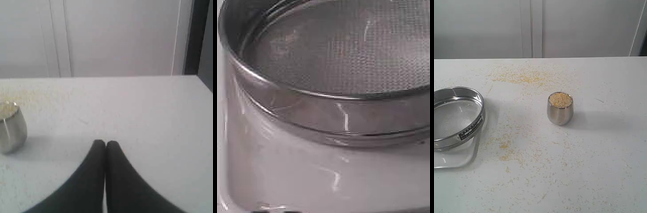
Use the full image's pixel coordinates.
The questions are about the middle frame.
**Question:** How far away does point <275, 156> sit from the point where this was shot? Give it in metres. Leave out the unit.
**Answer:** 0.318

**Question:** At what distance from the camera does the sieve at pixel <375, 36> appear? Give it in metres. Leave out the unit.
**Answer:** 0.405

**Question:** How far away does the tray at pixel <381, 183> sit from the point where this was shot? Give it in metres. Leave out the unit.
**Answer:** 0.302

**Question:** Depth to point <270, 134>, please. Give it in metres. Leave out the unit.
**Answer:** 0.332

